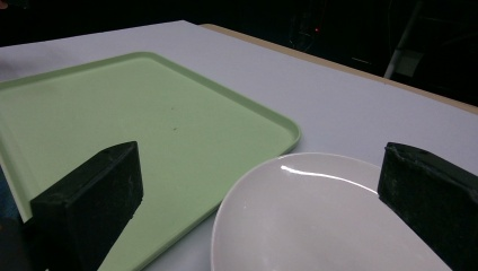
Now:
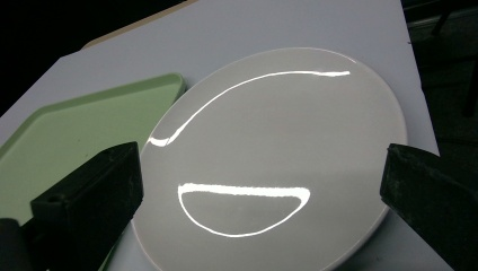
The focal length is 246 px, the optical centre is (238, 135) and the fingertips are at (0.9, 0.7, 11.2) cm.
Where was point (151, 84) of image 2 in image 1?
[266, 113]
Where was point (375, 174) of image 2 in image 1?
out of view
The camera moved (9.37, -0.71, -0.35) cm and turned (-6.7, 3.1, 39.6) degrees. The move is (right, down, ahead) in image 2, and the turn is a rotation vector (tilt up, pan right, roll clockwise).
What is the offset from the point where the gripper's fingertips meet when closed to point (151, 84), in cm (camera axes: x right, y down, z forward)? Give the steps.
Match in image 1: (266, 113)
Lens distortion: small
Corrected for the turn = (266, 113) rotated by (6.7, -3.1, -39.6) degrees = (224, 77)
Parallax in x = 224 - 151 = 73 px
Pixels from centre = 224 - 238 = -14 px
Depth = (focal length * move right - pixels from centre * move ahead) / parallax = (246 * 9.37 - (-14) * (-0.35)) / 73 = (2305.02 - 4.9) / 73 = 2300.12 / 73 = 31.5 cm
Right of the camera = (x - centre x) * depth / focal length = (151 - 238) * 31.5 / 246 = -11.1 cm
Down from the camera = (y - centre y) * depth / focal length = (84 - 135) * 31.5 / 246 = -6.5 cm
Offset = (right, down, depth) - fingertips = (-11.1, -6.5, 31.5) - (0.9, 0.7, 11.2) = (-12.0, -7.2, 20.3) cm
Would the fingertips close on that exact spot? no
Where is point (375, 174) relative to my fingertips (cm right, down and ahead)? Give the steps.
Match in image 1: out of view, so can't triangulate
Estimated depth ≈ 13.8 cm
Right of the camera = (x - centre x) * depth / focal length = (375 - 238) * 13.8 / 246 = 7.7 cm
Down from the camera = (y - centre y) * depth / focal length = (174 - 135) * 13.8 / 246 = 2.2 cm
Offset = (right, down, depth) - fingertips = (7.7, 2.2, 13.8) - (0.9, 0.7, 11.2) = (6.8, 1.5, 2.6) cm
Would the fingertips close on that exact spot? no
